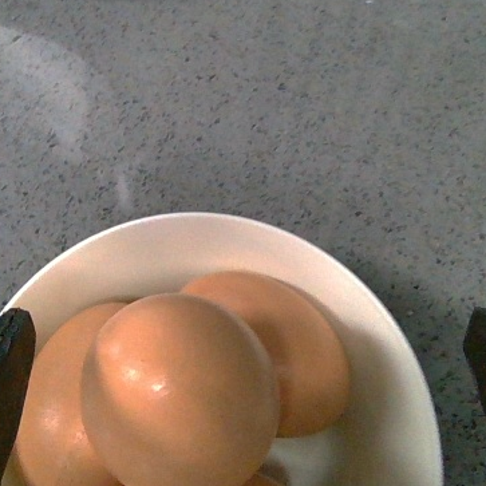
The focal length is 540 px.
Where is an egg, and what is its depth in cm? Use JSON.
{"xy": [181, 406], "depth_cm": 9.8}
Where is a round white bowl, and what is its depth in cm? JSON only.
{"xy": [374, 466], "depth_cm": 14.0}
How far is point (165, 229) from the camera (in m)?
0.161
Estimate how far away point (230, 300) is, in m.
0.152
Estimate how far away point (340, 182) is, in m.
0.229
